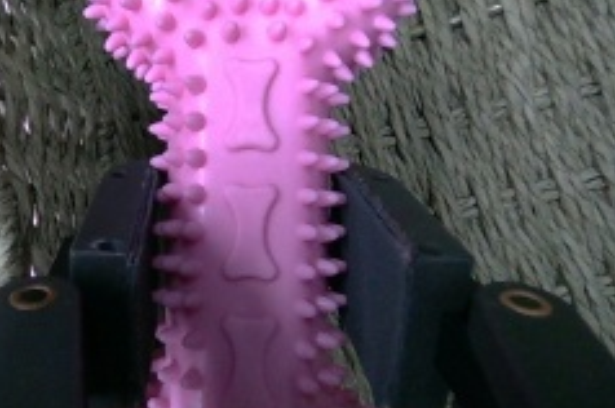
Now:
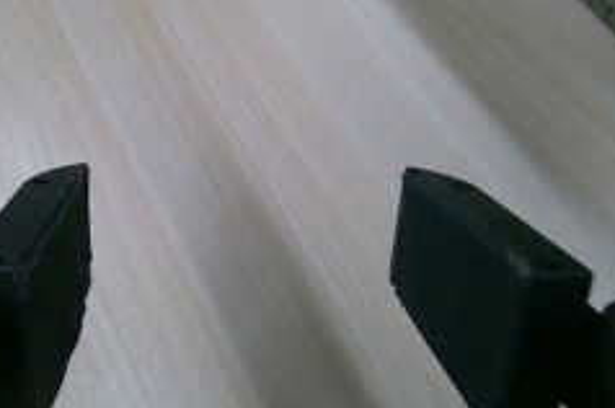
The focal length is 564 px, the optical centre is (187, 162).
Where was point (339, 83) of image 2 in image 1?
out of view
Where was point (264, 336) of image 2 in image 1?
out of view
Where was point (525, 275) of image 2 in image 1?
on the gripper
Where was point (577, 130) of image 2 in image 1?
out of view
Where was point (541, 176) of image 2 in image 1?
out of view
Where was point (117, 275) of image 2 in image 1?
out of view
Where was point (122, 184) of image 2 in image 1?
out of view
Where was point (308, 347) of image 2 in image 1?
out of view
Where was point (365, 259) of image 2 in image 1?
out of view
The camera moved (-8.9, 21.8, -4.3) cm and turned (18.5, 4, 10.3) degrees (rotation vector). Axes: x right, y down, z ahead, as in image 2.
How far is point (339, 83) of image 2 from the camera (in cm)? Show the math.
Same point in image 1: out of view, so can't triangulate
Depth ≈ 16.6 cm
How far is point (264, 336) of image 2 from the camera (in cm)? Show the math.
Same point in image 1: out of view, so can't triangulate
Depth ≈ 14.7 cm
